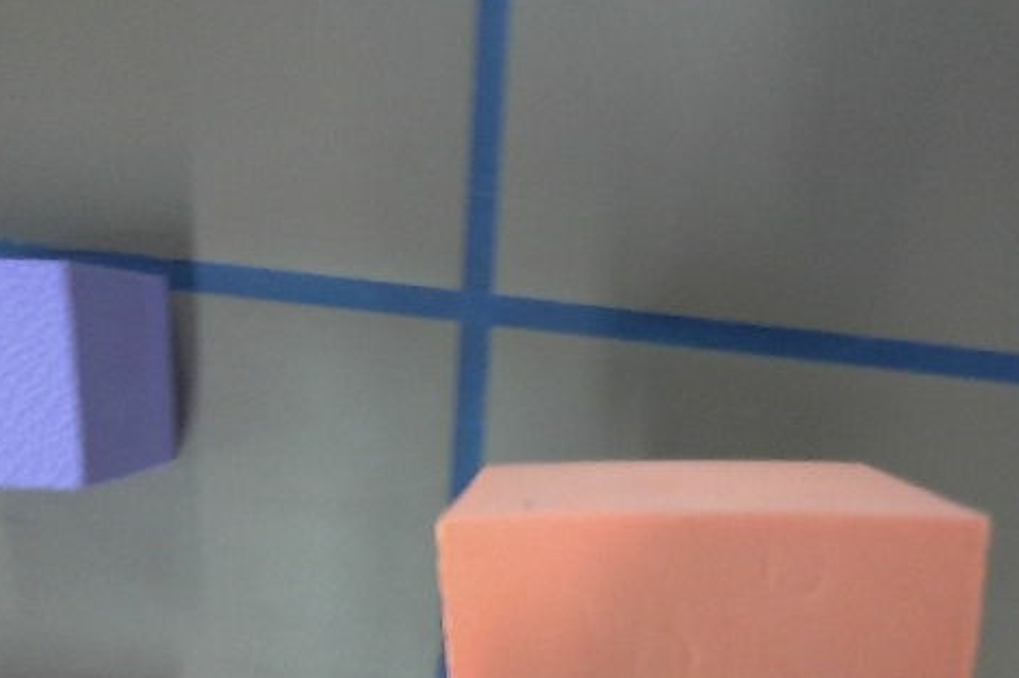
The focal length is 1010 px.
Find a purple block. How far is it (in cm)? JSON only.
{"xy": [35, 358], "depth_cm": 25.5}
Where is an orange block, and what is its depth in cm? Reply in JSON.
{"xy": [710, 657], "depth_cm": 11.6}
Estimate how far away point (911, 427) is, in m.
0.324
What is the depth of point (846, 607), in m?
0.115
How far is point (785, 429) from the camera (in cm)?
32.5
